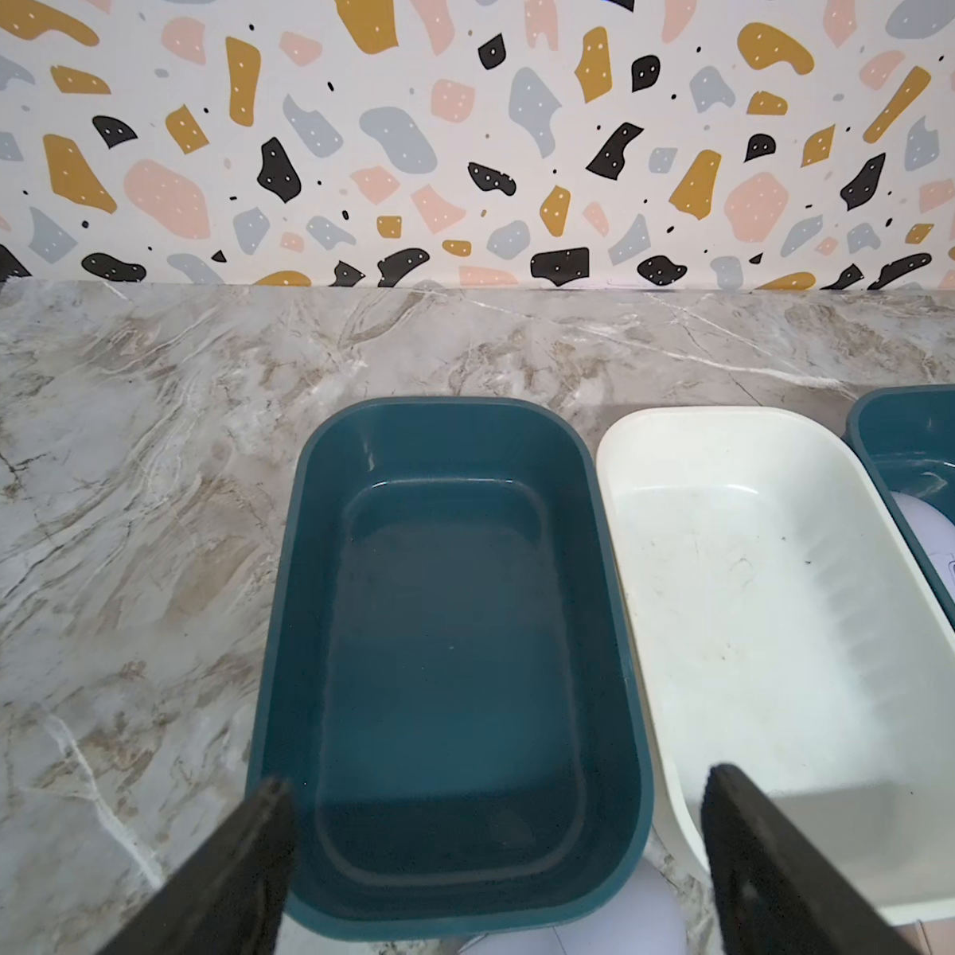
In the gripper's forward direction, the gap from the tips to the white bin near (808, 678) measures 17 centimetres.
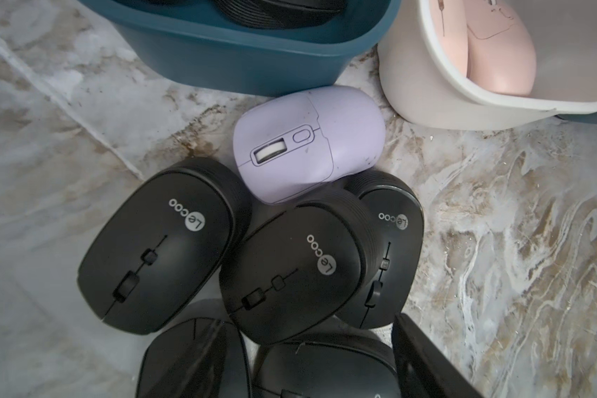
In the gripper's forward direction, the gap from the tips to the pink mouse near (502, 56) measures 14 centimetres.
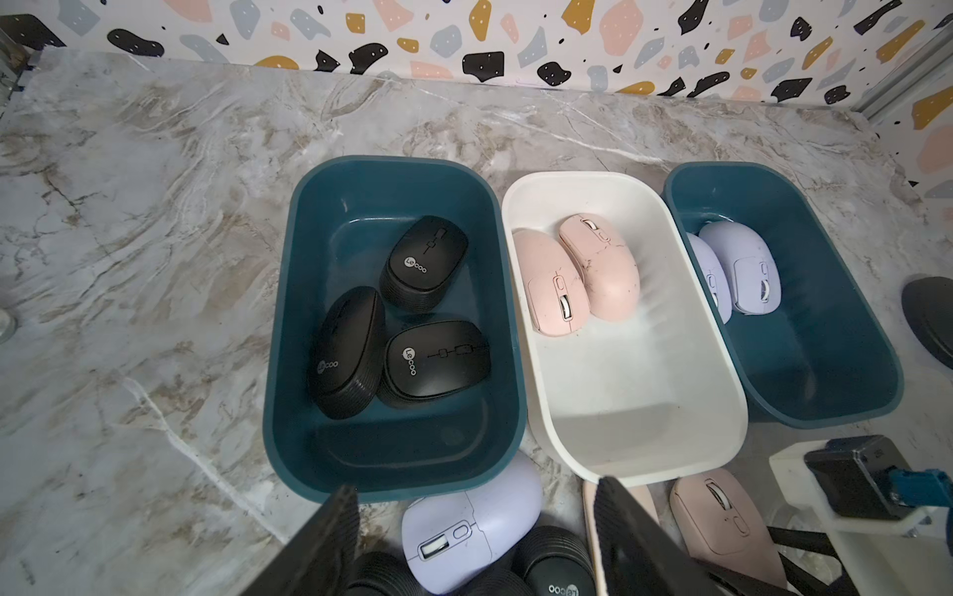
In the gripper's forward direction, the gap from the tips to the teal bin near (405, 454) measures 12 centimetres.
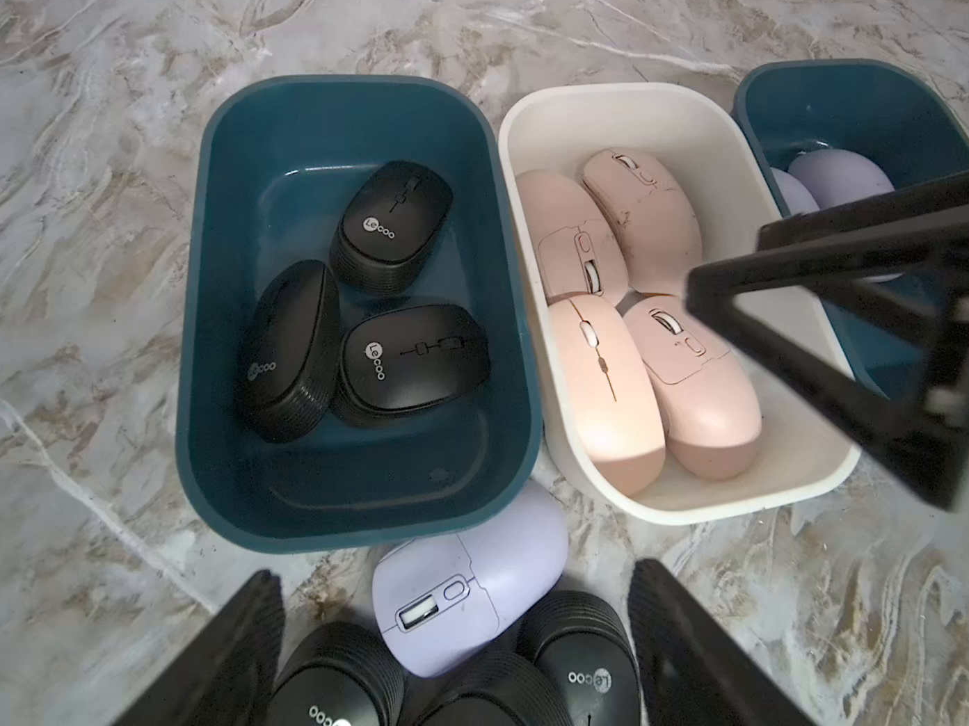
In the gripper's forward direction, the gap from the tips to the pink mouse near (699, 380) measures 16 centimetres.
